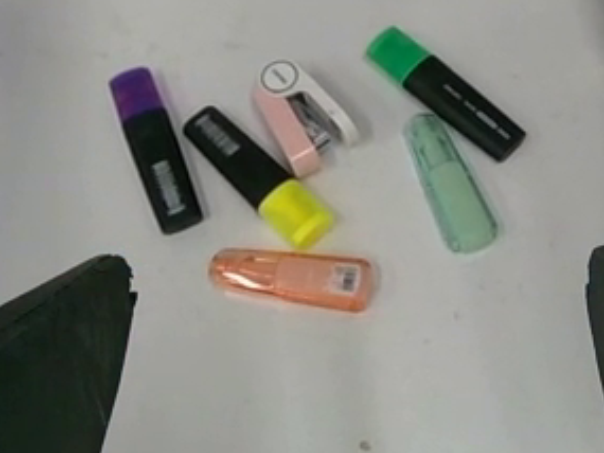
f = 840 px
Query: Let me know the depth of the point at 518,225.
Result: 17.1 inches.
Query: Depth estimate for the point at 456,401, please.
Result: 15.9 inches.
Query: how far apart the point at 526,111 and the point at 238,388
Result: 8.5 inches.
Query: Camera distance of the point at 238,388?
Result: 16.7 inches.
